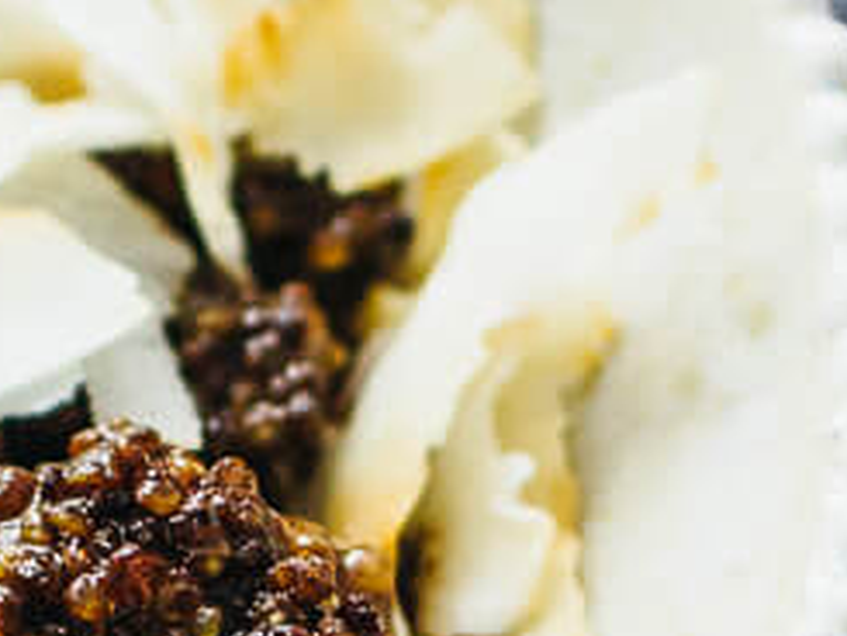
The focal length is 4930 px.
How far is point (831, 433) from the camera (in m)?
0.211
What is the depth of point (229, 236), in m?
0.226
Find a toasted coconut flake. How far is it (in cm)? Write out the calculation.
Pixel: (499, 298)
Endpoints: (340, 534), (693, 70)
Size in the image = √((693 - 340)² + (534 - 70)²) = 583 px
Real size ≈ 2.6 cm
Distance = focal length × real size / size in the image = 4930 × 2.6 / 583 = 22.0 cm
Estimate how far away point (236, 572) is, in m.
0.205
